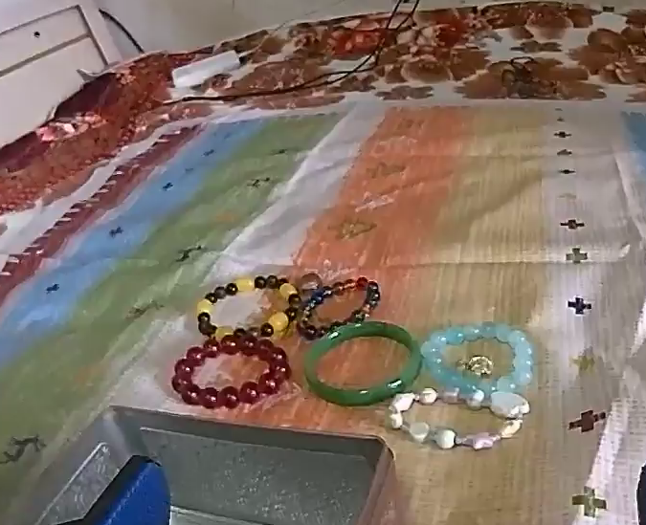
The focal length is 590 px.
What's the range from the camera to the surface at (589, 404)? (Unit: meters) Maybe 0.292 meters.
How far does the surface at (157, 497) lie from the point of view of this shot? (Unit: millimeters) The depth is 105 millimeters.
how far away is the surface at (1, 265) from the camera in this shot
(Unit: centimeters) About 61.7 centimeters from the camera.
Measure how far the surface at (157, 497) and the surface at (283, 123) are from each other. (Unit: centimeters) I get 77.8 centimeters.
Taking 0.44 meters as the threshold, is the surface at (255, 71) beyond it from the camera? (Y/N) Y
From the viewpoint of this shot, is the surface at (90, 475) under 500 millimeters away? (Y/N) Y
